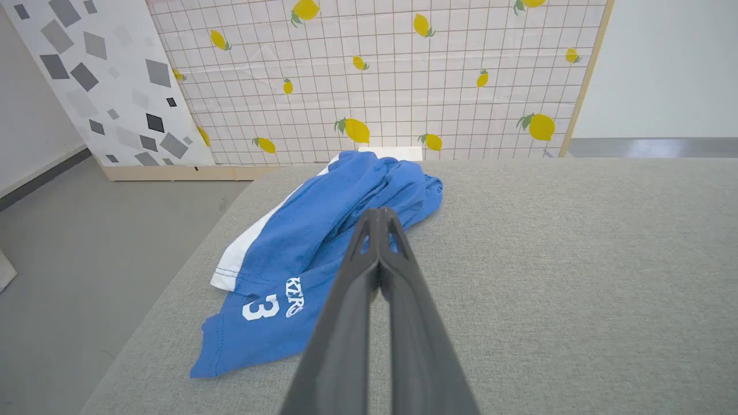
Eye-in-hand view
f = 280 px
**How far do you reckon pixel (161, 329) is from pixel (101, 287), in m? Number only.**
0.781

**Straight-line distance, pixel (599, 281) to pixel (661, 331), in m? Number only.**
0.053

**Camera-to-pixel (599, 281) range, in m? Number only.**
0.241

